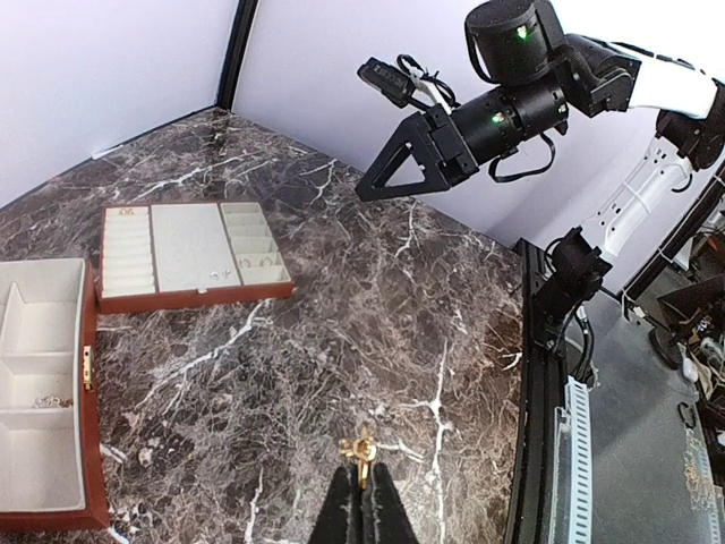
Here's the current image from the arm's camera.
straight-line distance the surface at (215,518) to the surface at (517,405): 36.3 centimeters
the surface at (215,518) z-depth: 24.8 centimeters
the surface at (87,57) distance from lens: 40.7 centimeters
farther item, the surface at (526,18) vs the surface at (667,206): The surface at (667,206)
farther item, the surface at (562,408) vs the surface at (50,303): The surface at (562,408)
